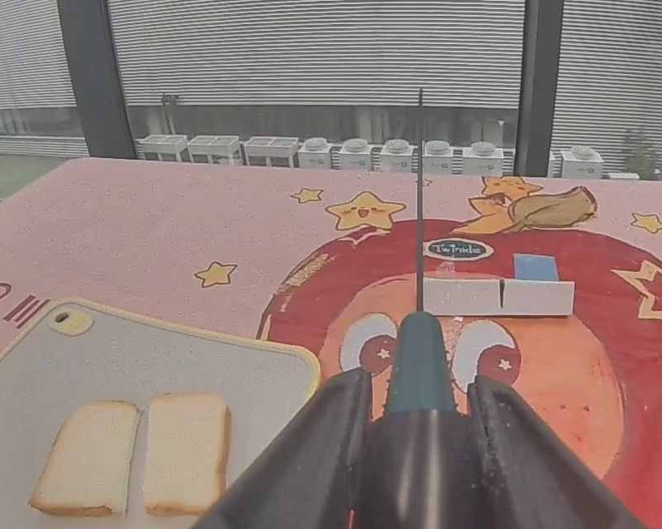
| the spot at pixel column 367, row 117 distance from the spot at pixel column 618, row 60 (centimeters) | 76 |
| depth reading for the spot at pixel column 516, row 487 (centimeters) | 6 |
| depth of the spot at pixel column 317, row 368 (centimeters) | 30 |
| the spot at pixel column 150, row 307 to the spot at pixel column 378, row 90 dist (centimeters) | 105 |
